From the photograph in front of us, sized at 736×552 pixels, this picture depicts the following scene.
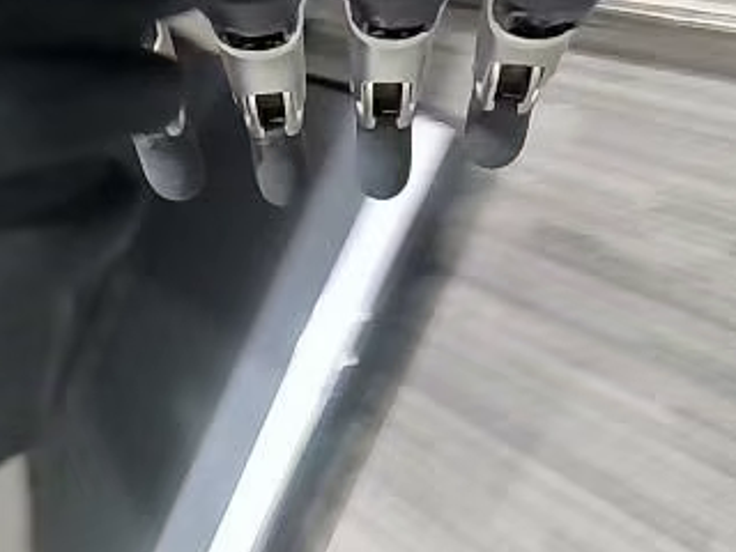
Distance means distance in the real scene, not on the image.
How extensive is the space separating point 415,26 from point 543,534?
0.616 m

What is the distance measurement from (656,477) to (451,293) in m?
0.241

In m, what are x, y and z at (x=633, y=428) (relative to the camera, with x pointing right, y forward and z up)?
(0.226, 0.641, -0.131)

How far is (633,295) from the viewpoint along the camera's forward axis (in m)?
0.656

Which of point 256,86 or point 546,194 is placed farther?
point 546,194

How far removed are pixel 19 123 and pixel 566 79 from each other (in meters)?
0.716

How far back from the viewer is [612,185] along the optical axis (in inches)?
26.67

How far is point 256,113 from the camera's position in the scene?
16.2 centimetres

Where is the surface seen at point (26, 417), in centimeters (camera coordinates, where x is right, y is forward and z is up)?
(-3.6, 7.6, -1.5)

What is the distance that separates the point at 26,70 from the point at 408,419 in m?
0.701

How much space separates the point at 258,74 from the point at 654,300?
57.3 cm

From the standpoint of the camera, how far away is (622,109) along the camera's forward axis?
685 millimetres

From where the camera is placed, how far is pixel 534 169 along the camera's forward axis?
2.340 feet

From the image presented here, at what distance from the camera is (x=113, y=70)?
0.063m

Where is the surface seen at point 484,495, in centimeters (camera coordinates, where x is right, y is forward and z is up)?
(10.7, 68.8, -20.5)

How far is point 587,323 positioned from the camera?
669 millimetres

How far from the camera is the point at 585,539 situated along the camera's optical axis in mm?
644

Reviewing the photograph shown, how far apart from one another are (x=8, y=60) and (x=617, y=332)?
657 millimetres

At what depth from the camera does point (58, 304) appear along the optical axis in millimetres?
68
